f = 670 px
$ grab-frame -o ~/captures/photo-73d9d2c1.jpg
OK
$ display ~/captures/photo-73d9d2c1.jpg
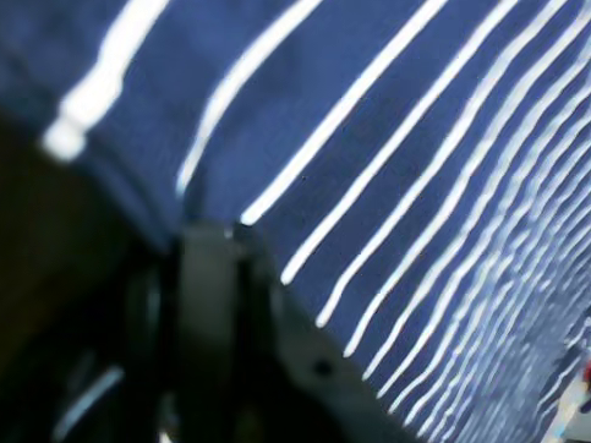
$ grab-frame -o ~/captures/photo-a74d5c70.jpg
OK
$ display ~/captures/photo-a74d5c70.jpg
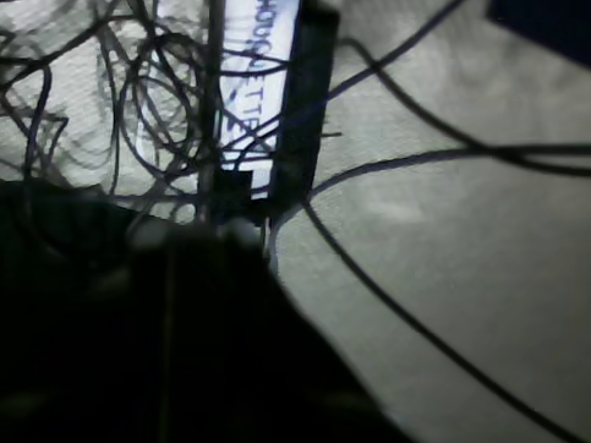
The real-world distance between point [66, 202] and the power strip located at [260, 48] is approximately 238 millimeters.
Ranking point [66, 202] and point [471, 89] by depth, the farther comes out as point [471, 89].
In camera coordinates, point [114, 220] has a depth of 674 millimeters.
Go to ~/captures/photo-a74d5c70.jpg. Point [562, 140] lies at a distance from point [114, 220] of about 516 millimeters.
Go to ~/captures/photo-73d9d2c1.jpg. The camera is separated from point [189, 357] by 91 millimeters.
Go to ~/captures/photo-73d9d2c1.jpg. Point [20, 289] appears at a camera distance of 103 millimeters.
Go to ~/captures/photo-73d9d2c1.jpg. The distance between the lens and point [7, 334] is 103 millimeters.
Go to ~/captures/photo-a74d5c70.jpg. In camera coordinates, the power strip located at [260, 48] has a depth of 620 millimeters.
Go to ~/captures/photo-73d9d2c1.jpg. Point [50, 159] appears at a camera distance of 97 millimeters.
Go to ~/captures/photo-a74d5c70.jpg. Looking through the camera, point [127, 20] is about 605 millimeters away.
